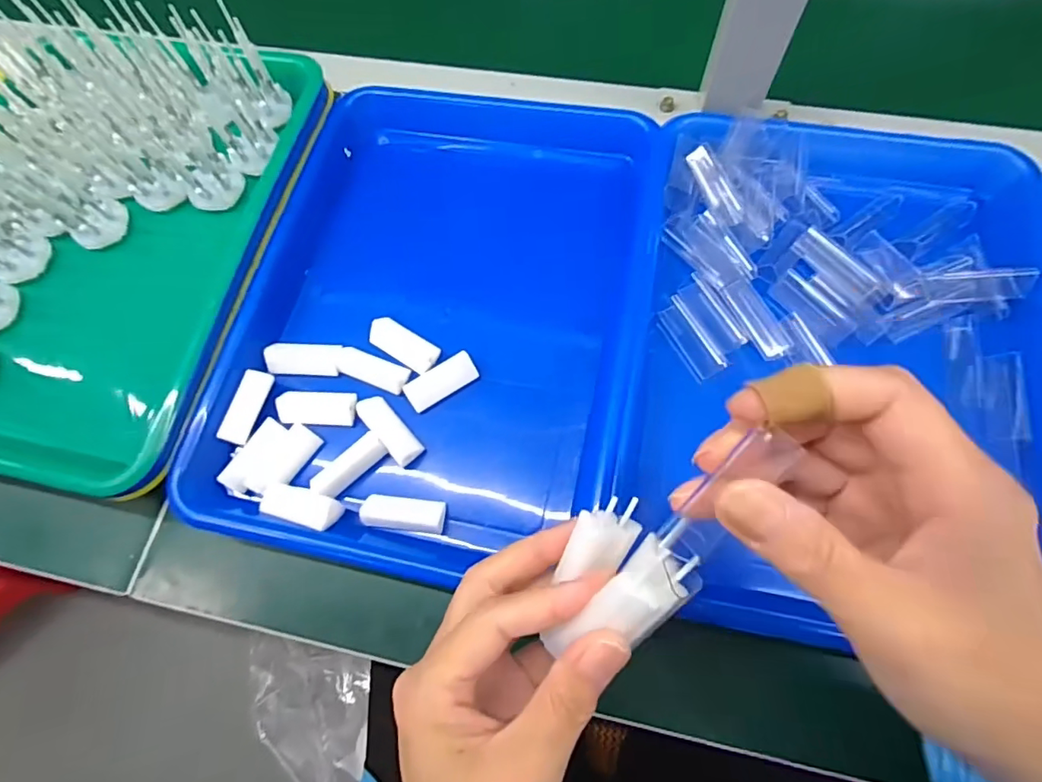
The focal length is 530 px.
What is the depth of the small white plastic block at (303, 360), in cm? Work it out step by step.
Endpoints: (262, 354), (339, 356)
Real size ≈ 5.0 cm
Size in pixels = √((339 − 262)² + (356 − 354)²) = 77 px
Distance = focal length × real size / size in pixels = 530 × 5.0 / 77 = 34.4 cm
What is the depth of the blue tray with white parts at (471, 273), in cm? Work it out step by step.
Endpoints: (481, 96), (371, 569)
Real size ≈ 32.3 cm
Size in pixels = √((481 − 371)² + (569 − 96)²) = 486 px
Distance = focal length × real size / size in pixels = 530 × 32.3 / 486 = 35.2 cm
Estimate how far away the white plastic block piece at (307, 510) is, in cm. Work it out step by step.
Endpoints: (263, 493), (339, 518)
Real size ≈ 4.5 cm
Size in pixels = √((339 − 263)² + (518 − 493)²) = 80 px
Distance = focal length × real size / size in pixels = 530 × 4.5 / 80 = 29.8 cm
